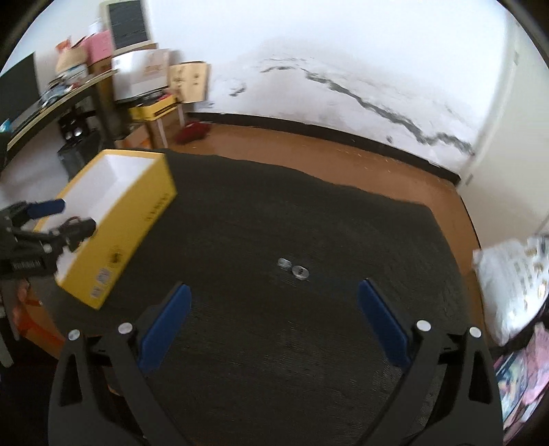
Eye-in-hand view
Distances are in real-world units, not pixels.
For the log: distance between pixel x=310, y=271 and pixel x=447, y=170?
Between pixel x=310, y=271 and pixel x=447, y=170, the distance is 1782mm.
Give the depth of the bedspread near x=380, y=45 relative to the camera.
I can't see the bedspread here.
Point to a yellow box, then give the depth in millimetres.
x=137, y=220, 329mm
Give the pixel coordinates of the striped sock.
No striped sock in view, so I can't say.
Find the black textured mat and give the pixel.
x=309, y=213
